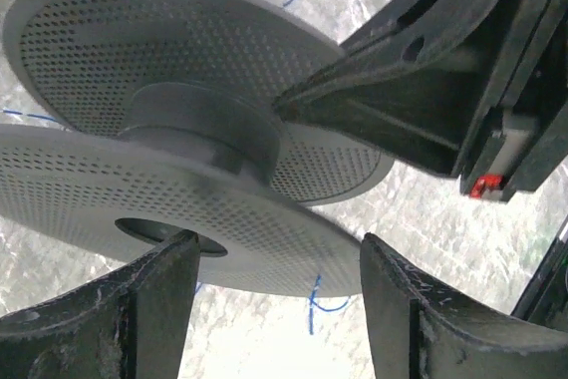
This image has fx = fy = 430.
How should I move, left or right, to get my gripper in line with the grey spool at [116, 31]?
left

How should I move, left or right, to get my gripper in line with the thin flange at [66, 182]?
left

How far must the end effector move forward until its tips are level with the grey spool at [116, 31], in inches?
2.8 in

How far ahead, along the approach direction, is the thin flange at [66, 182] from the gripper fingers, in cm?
1.2 cm

